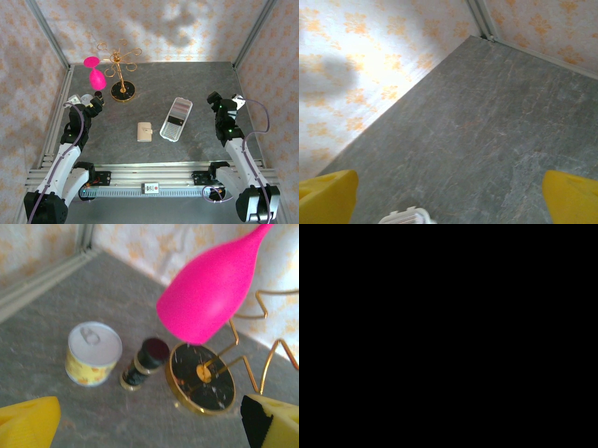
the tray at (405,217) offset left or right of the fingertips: Left 6.5 cm
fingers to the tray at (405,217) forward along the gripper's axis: 9.8 cm
